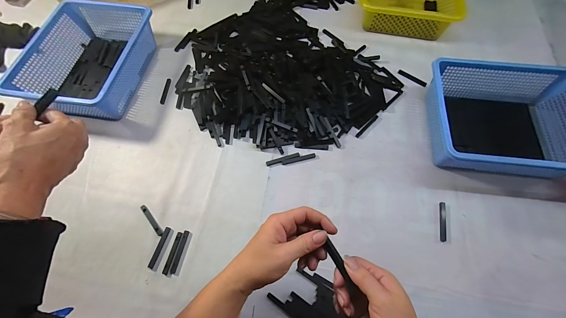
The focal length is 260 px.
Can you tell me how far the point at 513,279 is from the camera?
458 mm

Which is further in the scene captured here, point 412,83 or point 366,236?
point 412,83

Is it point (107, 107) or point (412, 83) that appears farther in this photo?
point (412, 83)

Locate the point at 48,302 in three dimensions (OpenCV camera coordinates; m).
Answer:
(-0.409, 0.250, 0.447)

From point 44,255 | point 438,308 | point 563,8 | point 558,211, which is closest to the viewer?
point 44,255

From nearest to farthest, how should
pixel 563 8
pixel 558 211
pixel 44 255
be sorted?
pixel 44 255
pixel 558 211
pixel 563 8

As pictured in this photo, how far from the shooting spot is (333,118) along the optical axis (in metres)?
0.594

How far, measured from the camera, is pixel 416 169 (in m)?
0.563

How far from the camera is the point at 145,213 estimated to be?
51.6 centimetres

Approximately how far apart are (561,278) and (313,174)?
0.482 meters

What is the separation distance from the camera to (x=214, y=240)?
1.625 feet

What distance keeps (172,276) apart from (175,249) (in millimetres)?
46

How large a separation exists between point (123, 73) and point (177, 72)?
0.423 feet

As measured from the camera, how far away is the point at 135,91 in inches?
26.23

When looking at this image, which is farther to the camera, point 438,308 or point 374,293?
point 438,308

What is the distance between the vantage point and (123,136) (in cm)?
61.9

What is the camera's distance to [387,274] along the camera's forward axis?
28.5 centimetres

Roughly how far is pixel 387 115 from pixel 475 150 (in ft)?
0.695

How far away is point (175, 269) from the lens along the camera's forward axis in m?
0.477

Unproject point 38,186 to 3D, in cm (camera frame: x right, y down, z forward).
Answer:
(-23.8, 2.7, 24.9)

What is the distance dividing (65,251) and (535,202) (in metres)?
0.953

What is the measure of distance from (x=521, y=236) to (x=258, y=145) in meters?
0.557

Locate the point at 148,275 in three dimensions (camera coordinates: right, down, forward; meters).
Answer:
(-0.247, 0.214, 0.471)
